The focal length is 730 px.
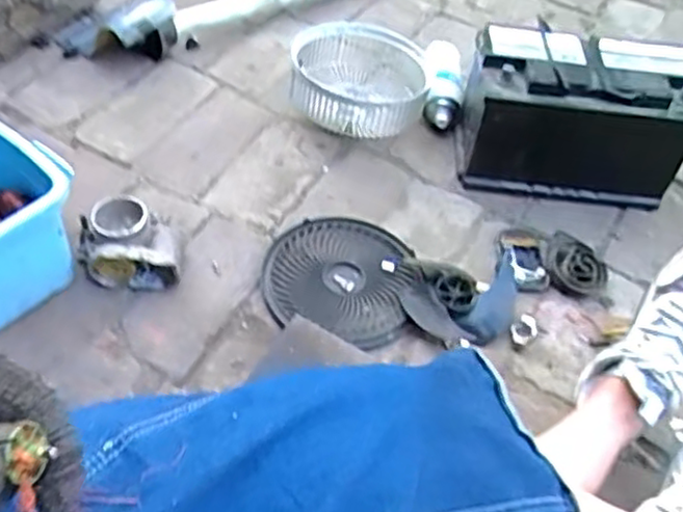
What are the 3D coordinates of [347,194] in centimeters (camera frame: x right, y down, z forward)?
(0.9, -8.9, 105.3)

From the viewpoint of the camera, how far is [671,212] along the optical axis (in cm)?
106.3

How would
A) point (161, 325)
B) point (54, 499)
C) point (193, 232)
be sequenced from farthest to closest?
point (193, 232), point (161, 325), point (54, 499)

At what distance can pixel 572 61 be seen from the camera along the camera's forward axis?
3.135 ft

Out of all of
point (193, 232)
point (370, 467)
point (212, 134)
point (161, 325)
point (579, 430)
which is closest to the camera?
point (370, 467)

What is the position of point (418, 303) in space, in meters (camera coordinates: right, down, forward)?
(0.096, 0.059, 0.914)

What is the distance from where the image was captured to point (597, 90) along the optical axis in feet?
3.040

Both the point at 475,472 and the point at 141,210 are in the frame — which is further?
the point at 141,210

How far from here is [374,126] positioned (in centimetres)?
108.9

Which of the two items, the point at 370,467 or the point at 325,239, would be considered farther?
the point at 325,239

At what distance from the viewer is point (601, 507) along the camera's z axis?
60.3 centimetres

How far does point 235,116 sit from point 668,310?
2.336 feet

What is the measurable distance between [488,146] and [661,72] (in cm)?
24.1

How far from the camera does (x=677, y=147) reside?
0.964 metres

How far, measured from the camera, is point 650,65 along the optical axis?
37.18 inches

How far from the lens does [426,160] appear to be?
110.8 cm

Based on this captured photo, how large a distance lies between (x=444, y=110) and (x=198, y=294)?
0.471 m

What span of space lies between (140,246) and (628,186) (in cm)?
66.4

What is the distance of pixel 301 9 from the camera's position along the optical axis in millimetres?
1268

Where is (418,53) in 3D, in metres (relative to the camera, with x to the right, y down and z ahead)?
(0.124, -0.328, 1.177)

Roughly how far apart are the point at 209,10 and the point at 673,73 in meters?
0.783

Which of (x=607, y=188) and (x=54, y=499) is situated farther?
(x=607, y=188)

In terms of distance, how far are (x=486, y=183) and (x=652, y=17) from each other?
544mm
